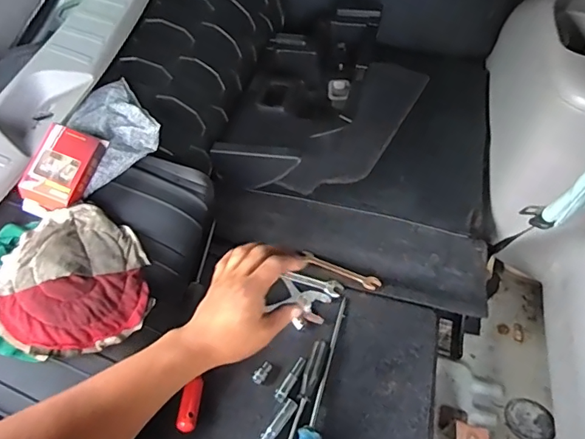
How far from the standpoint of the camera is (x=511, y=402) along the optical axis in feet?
2.474

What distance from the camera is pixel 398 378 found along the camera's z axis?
0.656 meters

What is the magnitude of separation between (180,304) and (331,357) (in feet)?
0.744

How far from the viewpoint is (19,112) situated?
666 mm

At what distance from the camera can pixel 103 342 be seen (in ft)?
1.802

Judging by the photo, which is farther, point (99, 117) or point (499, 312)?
point (499, 312)

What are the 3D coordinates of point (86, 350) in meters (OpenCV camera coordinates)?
(-0.237, 0.150, 0.541)

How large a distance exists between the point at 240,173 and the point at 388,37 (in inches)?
20.02

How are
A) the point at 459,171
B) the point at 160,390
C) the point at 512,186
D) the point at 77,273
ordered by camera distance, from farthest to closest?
1. the point at 459,171
2. the point at 512,186
3. the point at 77,273
4. the point at 160,390

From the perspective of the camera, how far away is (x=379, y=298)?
2.380 ft

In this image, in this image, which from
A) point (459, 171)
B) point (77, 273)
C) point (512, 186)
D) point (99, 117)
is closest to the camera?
point (77, 273)

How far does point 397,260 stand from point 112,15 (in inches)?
23.14

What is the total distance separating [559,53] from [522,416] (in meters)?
0.554

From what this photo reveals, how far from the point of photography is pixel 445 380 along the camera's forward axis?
0.768m

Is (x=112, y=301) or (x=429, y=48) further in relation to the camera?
(x=429, y=48)

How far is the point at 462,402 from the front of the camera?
0.749 meters

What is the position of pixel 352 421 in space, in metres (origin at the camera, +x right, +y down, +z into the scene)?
(0.078, 0.263, 0.621)

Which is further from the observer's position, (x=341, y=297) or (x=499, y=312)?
(x=499, y=312)

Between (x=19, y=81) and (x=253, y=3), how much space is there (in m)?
0.470

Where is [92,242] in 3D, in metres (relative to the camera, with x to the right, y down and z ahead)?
(-0.248, 0.028, 0.585)

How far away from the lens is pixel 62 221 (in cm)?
59.6

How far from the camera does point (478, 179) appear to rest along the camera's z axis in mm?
884

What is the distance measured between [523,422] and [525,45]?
64.7cm
